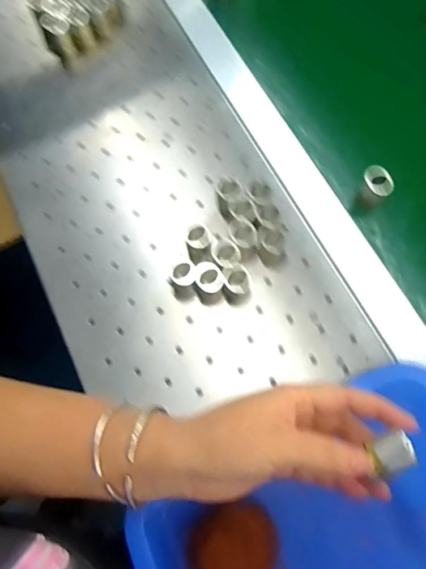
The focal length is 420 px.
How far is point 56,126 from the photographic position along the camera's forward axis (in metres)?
0.44

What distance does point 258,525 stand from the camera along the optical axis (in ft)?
1.02

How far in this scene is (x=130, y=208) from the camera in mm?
409

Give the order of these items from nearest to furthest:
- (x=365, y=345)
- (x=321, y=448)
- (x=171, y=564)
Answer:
(x=321, y=448) → (x=171, y=564) → (x=365, y=345)

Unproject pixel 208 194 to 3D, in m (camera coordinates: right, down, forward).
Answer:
(-0.004, -0.087, 0.410)

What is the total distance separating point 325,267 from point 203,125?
188mm

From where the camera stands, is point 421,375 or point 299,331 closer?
point 421,375

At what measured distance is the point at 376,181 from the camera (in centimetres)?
38.6

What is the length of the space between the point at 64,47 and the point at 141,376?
1.175ft

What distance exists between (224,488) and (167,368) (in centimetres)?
12.2

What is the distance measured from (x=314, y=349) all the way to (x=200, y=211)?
6.49 inches

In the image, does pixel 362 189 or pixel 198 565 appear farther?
pixel 362 189

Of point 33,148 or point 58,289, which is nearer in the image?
point 58,289

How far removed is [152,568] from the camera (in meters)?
0.30

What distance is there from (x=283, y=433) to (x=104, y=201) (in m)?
0.28

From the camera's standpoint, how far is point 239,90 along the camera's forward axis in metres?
0.45

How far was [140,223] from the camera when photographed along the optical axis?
40.6cm

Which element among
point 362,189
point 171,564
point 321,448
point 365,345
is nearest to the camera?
point 321,448

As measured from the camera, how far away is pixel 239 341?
1.208ft

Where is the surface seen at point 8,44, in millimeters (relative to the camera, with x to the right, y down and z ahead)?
(-230, -270, 472)

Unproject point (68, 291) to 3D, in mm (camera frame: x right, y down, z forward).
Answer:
(-131, 6, 382)

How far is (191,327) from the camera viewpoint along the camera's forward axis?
0.38 m

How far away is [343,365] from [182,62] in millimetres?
351
